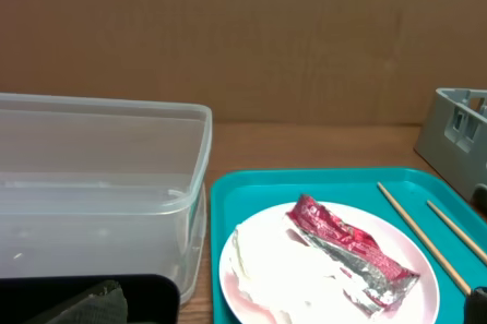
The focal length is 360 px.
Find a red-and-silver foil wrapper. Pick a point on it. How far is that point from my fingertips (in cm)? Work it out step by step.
Where the fingertips would meet: at (293, 301), depth ≈ 9.5 cm
Red-and-silver foil wrapper: at (381, 279), depth ≈ 28.7 cm
Ahead = object depth - fingertip depth = 28.7 - 9.5 = 19.2 cm
Right of the fingertips ≈ 7.0 cm
Down from the fingertips ≈ 5.1 cm
Total distance = sqrt(ahead^2 + right^2 + down^2) = sqrt(19.2^2 + 7.0^2 + 5.1^2) = 21.1 cm
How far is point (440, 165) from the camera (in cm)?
52.1
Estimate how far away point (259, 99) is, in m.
0.592
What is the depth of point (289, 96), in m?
0.599
